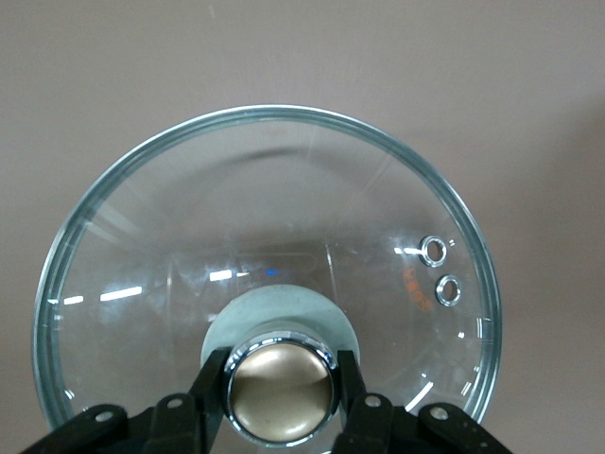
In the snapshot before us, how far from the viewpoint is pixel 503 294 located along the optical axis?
0.907 ft

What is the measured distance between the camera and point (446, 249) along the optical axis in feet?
0.840

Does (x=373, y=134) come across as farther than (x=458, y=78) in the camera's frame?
No

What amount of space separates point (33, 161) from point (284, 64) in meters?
0.183

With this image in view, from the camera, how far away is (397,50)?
24.6 centimetres

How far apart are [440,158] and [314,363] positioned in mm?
186

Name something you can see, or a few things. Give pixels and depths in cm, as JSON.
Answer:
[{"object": "lid", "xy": [265, 218], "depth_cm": 25.5}]

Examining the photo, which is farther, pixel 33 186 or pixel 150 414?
pixel 33 186

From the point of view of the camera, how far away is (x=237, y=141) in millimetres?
244

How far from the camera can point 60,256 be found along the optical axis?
17.5 cm

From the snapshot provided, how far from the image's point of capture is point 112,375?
23.4 centimetres

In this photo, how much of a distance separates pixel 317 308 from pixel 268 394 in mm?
41

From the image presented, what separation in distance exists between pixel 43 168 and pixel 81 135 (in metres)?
0.035

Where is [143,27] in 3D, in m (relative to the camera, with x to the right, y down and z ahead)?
(-0.106, -0.133, 0.238)

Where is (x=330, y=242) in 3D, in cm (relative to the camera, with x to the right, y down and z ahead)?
(1.7, 0.8, 25.8)

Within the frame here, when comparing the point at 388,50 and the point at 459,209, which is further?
the point at 388,50

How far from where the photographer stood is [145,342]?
244mm

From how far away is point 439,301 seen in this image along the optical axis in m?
0.254
